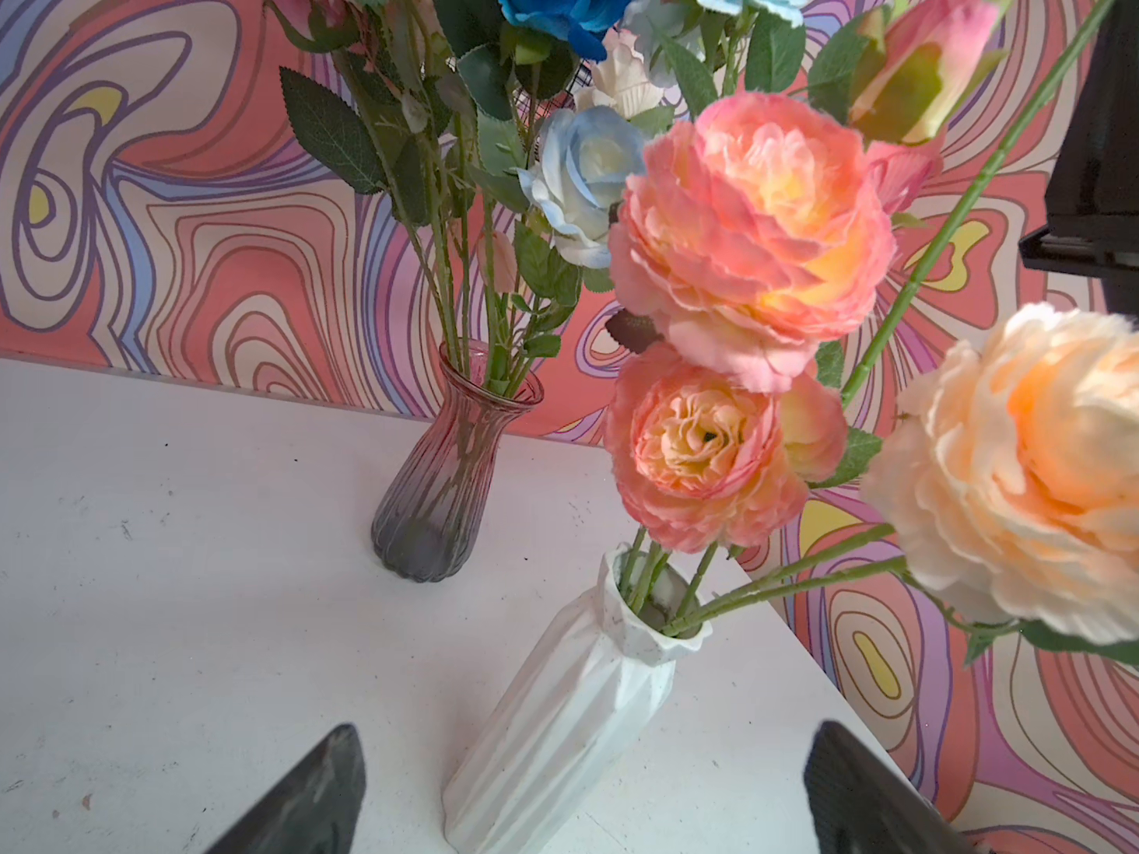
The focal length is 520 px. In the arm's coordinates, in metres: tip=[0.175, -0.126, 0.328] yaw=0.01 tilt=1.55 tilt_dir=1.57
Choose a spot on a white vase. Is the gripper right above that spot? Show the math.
White vase: pixel (594, 682)
Going straight down, the gripper lands: below the picture
Gap right in the picture ~ 0.076 m
Gap up in the picture ~ 0.135 m
Picture right, in the arm's axes = (cos(yaw), sin(yaw)) = (cos(0.01), sin(0.01)) = (1.000, 0.010)
Picture up, in the arm's axes = (-sin(yaw), cos(yaw)) = (-0.010, 1.000)
Move = gap right * picture right + gap up * picture up = 0.076 * (1.000, 0.010) + 0.135 * (-0.010, 1.000) = (0.075, 0.136) m
Target = tip + move = (0.175, -0.126) + (0.075, 0.136) = (0.250, 0.010) m
Distance to move = sqrt(0.075**2 + 0.136**2) = 0.155 m
Lined up (within 0.02 m)? 0.155 >= 0.02, so no
